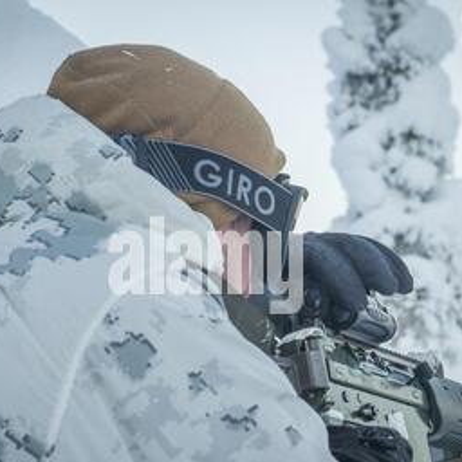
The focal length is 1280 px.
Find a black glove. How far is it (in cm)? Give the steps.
Position in the image: (347, 277)
Edges: (304, 287), (405, 264)
Size in the image = √((405 - 304)² + (287 - 264)²) = 104 px
True size ≈ 10.7 cm
Depth = focal length · true size / size in the image = 1280 · 10.7 / 104 = 131.7 cm
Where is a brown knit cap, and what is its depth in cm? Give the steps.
Position in the image: (168, 107)
Edges: (65, 60), (284, 163)
Size in the image = √((284 - 65)² + (163 - 60)²) = 242 px
True size ≈ 22.6 cm
Depth = focal length · true size / size in the image = 1280 · 22.6 / 242 = 119.5 cm
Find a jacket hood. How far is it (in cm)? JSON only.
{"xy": [40, 179], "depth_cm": 108.9}
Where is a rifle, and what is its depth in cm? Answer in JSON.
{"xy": [421, 403], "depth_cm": 144.6}
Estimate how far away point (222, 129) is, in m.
1.212
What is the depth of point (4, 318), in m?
1.006
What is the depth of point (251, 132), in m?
1.242
